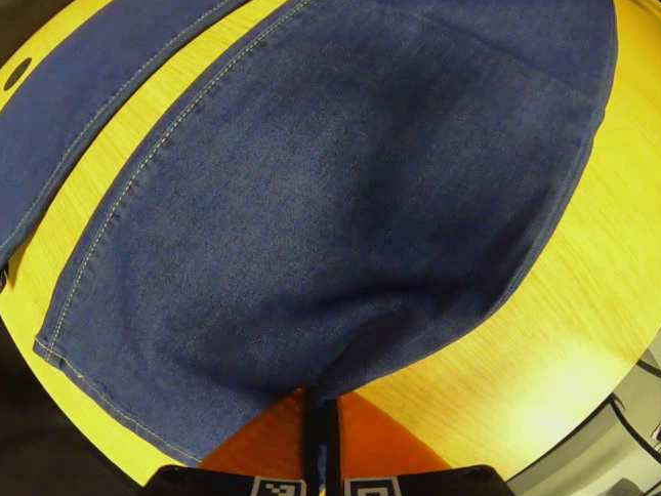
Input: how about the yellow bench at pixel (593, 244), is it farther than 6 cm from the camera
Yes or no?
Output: yes
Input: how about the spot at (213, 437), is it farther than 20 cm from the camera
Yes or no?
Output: no
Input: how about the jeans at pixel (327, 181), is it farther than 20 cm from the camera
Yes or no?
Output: no
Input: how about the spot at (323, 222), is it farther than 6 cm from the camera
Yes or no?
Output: yes
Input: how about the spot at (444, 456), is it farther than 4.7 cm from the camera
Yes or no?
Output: yes
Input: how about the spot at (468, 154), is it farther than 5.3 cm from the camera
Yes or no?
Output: yes
